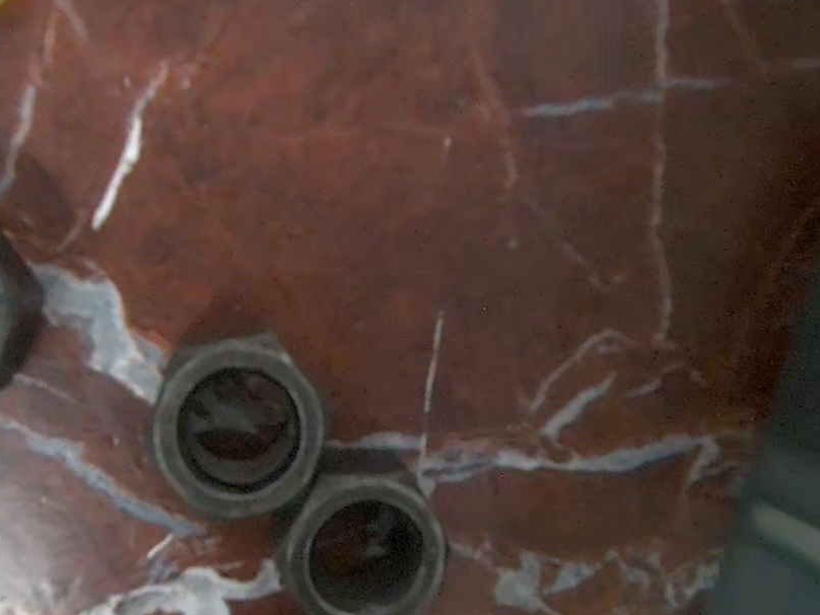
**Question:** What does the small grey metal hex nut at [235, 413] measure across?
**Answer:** Around 0.021m across.

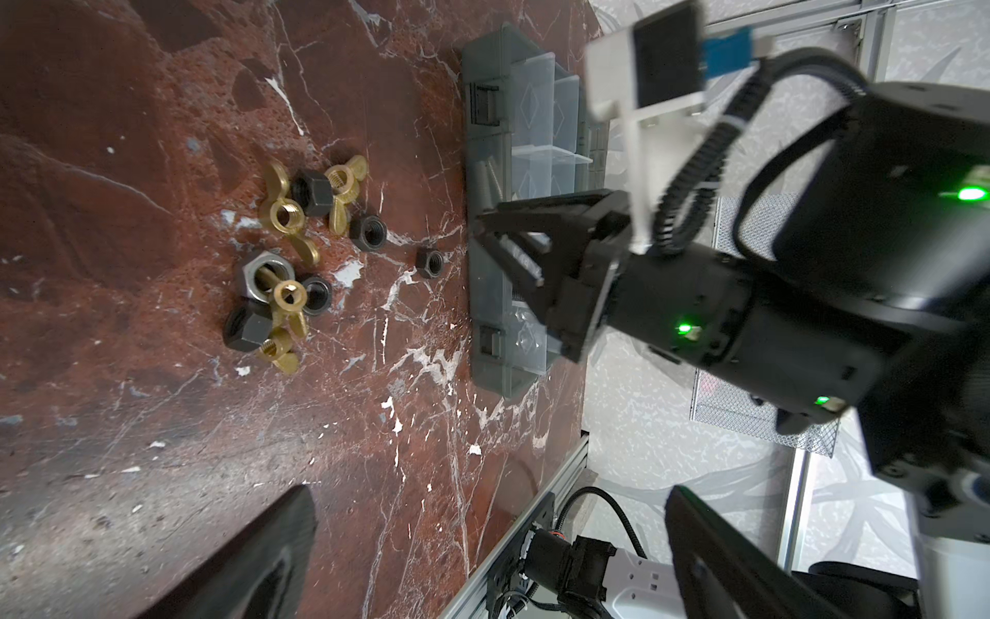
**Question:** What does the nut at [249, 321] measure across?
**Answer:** Around 0.023m across.

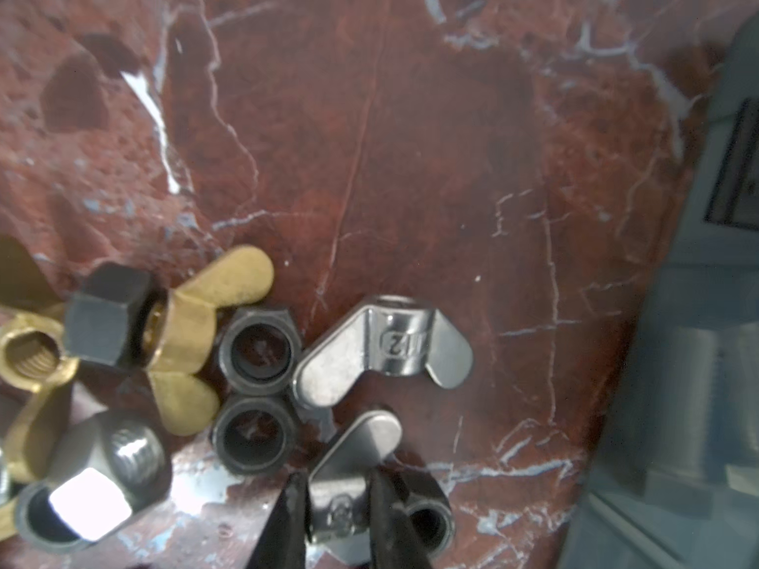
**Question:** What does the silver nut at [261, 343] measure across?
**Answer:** Around 0.020m across.

